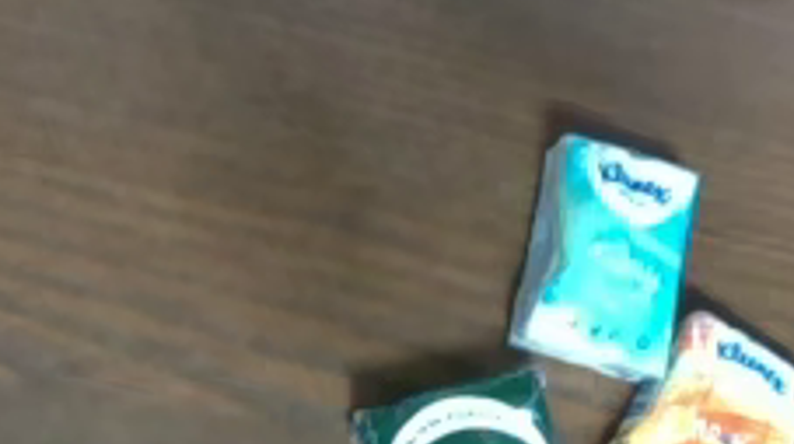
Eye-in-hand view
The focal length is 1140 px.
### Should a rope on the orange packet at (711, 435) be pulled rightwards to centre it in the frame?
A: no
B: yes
A

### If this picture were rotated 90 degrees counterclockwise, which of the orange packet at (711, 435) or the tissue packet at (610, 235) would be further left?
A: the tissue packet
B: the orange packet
A

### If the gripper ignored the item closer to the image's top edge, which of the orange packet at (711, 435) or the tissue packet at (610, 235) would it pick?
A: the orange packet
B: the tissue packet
A

